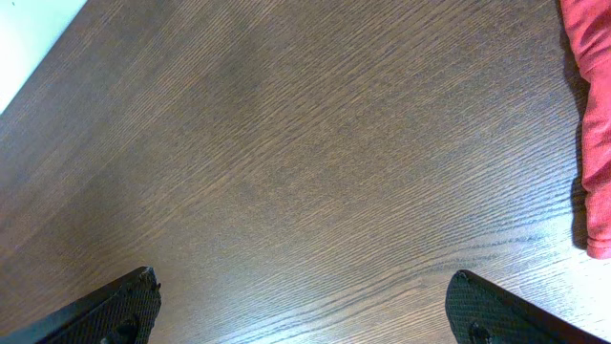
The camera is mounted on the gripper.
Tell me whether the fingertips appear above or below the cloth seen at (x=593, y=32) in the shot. In the shot, the fingertips are below the cloth seen at (x=593, y=32).
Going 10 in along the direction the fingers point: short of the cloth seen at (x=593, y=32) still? No.
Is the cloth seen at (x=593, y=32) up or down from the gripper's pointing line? It's up in the gripper's frame.
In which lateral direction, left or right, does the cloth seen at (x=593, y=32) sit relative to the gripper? Right, as far as I can tell.
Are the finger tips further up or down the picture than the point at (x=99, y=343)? In the picture, the finger tips appear further up.
